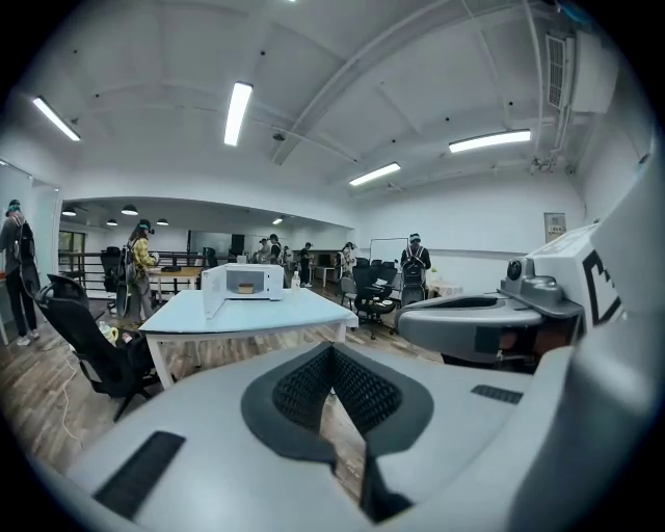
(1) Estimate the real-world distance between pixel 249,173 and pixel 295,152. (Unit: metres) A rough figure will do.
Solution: Around 1.17 metres
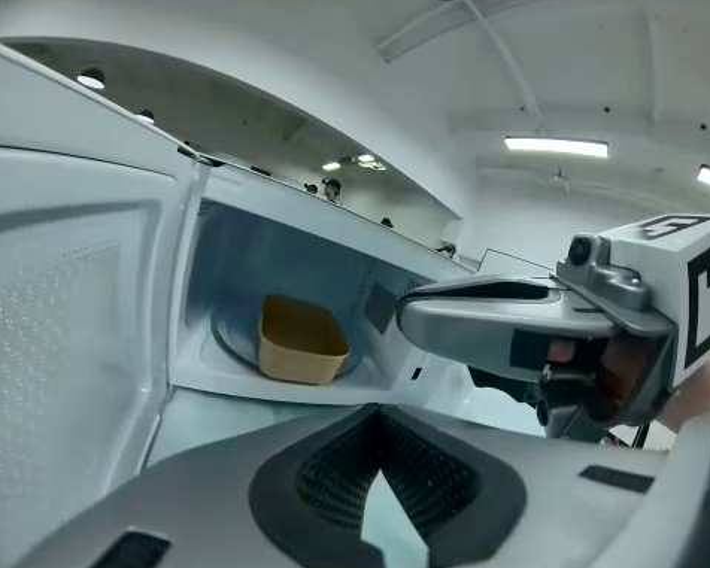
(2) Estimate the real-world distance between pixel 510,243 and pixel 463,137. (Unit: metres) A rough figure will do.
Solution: Around 1.97 metres
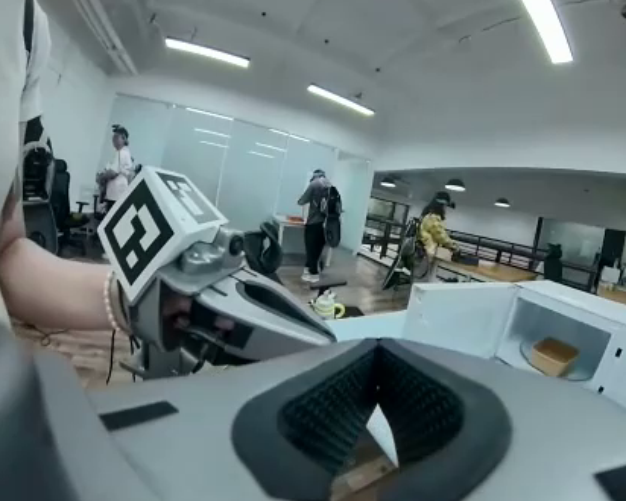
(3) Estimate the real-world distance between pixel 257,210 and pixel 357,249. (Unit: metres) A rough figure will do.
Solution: Around 2.53 metres
